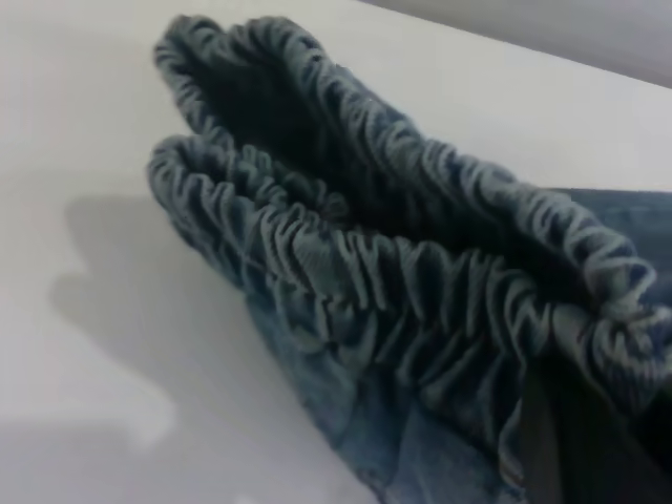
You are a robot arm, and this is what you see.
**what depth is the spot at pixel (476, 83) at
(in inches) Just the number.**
14.9

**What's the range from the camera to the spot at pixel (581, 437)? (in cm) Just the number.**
9.7

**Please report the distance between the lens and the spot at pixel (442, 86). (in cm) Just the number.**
36.7

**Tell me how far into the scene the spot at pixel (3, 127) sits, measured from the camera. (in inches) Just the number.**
9.4

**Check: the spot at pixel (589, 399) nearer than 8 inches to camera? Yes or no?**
Yes

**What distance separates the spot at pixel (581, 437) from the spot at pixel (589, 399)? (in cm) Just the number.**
1.3

